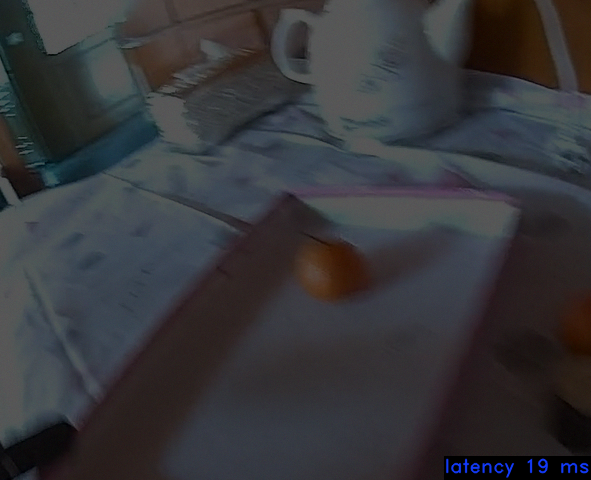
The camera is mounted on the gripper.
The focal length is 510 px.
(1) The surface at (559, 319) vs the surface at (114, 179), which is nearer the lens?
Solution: the surface at (559, 319)
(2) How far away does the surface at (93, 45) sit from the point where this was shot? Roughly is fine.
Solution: ~375 cm
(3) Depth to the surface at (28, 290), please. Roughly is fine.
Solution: ~53 cm
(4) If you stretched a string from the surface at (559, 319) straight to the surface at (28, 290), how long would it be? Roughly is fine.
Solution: ~53 cm
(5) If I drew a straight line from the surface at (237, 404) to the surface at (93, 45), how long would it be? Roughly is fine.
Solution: ~422 cm
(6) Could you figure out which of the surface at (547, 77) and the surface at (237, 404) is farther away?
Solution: the surface at (547, 77)
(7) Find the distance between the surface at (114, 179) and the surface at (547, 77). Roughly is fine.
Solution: ~60 cm
